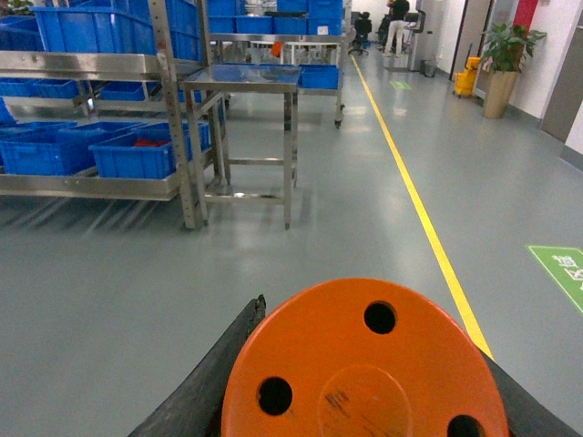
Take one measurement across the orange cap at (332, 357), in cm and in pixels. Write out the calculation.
True span ≈ 4.5 cm
Edges: (237, 357), (483, 357)
Span in the image = 483 − 237 = 246 px
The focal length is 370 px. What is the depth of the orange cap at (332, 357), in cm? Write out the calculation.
Distance = focal length × true span ÷ span in the image = 370 × 4.5 ÷ 246 = 6.8 cm
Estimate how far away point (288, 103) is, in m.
1.702
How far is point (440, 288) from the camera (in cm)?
165.7
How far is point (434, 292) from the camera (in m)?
1.627
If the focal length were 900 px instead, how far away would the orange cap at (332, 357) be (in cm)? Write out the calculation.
Distance = focal length × true span ÷ span in the image = 900 × 4.5 ÷ 246 = 16.5 cm
